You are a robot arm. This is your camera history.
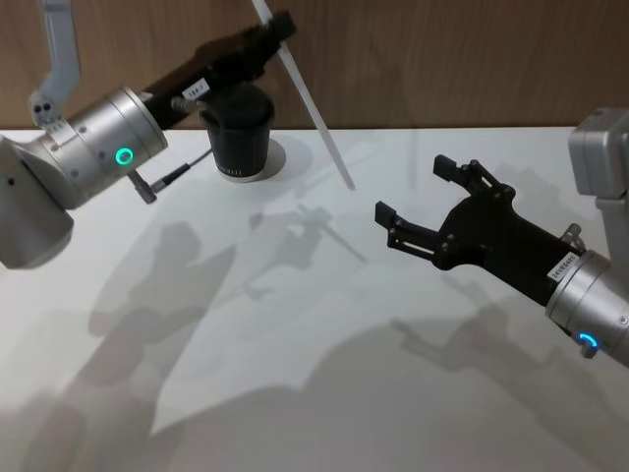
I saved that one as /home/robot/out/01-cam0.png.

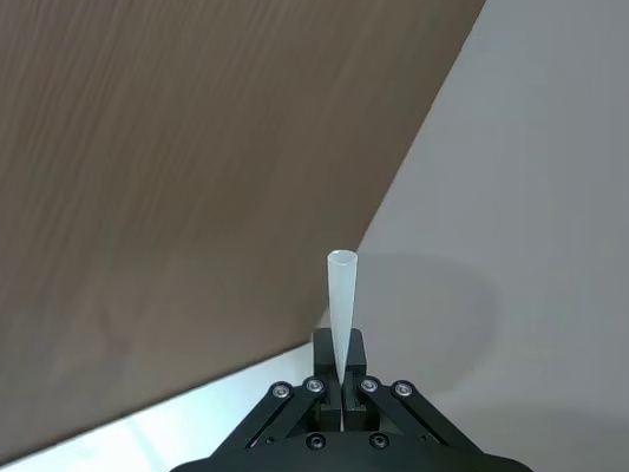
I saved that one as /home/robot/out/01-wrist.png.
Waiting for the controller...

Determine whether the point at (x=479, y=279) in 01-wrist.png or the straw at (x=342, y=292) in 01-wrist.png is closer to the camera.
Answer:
the straw at (x=342, y=292) in 01-wrist.png
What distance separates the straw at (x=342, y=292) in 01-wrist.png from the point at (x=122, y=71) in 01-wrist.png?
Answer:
about 19.7 cm
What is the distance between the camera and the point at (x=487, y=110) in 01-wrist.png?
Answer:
about 52.5 cm
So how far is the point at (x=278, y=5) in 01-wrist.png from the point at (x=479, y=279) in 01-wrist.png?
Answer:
about 37.4 cm
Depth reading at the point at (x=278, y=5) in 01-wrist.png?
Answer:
about 31.9 cm
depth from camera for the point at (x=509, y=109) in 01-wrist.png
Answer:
about 51.0 cm
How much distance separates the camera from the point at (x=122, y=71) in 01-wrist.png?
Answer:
about 26.5 cm
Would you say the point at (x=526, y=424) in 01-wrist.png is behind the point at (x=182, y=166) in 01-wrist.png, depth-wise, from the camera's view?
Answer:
yes
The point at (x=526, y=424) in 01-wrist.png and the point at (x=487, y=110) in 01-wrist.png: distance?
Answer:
about 35.6 cm
